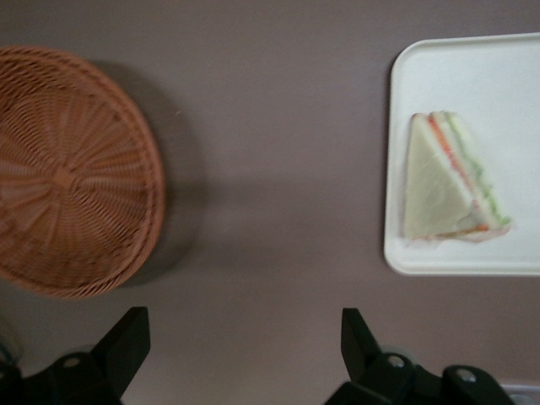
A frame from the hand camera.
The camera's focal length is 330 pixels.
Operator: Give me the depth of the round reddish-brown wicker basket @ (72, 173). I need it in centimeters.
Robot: Approximately 41.1 centimeters.
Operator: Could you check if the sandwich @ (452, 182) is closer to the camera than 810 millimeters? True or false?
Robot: true
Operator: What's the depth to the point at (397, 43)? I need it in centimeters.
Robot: Around 35.5 centimeters.
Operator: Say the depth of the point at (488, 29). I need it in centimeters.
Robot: Roughly 34.3 centimeters from the viewpoint.
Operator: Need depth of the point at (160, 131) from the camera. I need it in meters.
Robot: I'd say 0.403 meters.
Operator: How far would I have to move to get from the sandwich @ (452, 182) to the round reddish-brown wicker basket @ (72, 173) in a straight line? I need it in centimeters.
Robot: roughly 44.1 centimeters
